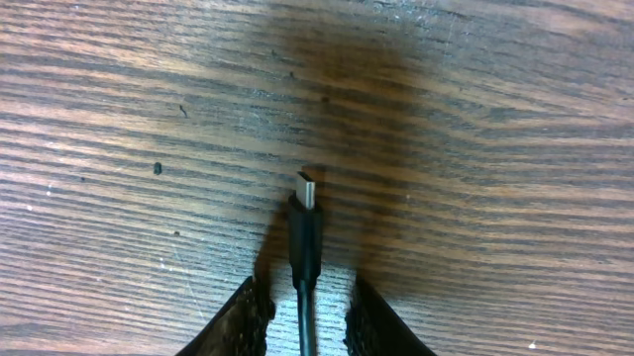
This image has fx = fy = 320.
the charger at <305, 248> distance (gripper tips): 0.015 m
